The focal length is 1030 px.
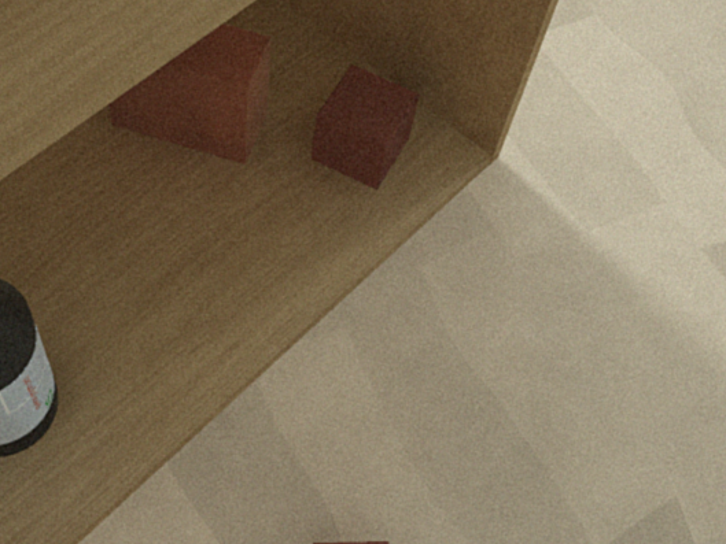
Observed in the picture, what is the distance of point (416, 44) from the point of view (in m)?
0.55

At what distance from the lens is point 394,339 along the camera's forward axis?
51.7cm

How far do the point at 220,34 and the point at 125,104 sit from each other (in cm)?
6.6

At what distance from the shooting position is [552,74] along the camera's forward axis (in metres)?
0.62

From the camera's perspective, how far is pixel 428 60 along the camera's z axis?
0.56 metres

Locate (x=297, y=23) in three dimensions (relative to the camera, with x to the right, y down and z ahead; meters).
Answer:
(-0.039, -0.147, 0.605)

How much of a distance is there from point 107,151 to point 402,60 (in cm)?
17.0

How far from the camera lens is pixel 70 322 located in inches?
19.34

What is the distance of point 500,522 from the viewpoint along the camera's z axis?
1.561ft

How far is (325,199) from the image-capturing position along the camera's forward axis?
544 millimetres

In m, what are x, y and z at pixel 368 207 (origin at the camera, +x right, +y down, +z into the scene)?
(0.003, -0.034, 0.545)

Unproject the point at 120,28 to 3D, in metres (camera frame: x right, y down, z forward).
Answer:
(-0.060, -0.060, 0.248)

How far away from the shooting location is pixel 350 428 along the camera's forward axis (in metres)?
0.49

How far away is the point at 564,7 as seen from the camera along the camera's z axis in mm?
648

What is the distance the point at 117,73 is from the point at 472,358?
0.31 meters
